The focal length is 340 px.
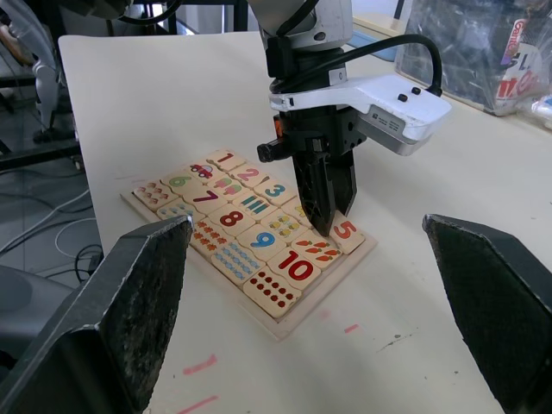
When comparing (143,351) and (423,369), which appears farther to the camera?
(423,369)

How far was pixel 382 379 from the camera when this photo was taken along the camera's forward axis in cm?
19.9

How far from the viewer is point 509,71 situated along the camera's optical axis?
48.5 centimetres

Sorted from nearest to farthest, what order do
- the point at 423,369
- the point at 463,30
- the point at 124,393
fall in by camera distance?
the point at 124,393
the point at 423,369
the point at 463,30

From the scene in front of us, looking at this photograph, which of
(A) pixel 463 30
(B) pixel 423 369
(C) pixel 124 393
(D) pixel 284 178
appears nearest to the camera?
(C) pixel 124 393

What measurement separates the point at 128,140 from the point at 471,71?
1.710ft

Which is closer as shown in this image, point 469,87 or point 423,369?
point 423,369

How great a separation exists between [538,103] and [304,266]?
1.610ft

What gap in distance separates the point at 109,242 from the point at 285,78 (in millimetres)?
185

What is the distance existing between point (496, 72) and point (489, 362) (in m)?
0.565

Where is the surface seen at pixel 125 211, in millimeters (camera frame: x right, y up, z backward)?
(-131, -5, -293)

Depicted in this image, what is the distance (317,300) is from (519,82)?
48.9 cm

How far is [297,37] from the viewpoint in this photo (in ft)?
0.700

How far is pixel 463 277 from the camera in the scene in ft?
0.268

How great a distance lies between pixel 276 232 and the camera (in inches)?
11.12

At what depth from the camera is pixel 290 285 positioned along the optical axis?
0.243 meters

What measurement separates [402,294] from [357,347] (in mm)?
60

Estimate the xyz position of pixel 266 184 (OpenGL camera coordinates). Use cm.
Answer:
(-0.8, 2.1, -33.1)

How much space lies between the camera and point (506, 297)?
2.62 inches

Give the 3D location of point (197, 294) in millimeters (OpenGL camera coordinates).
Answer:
(-55, -62, -234)

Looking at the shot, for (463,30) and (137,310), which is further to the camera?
(463,30)

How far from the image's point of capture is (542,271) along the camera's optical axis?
0.213 feet

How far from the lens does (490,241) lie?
0.074 m
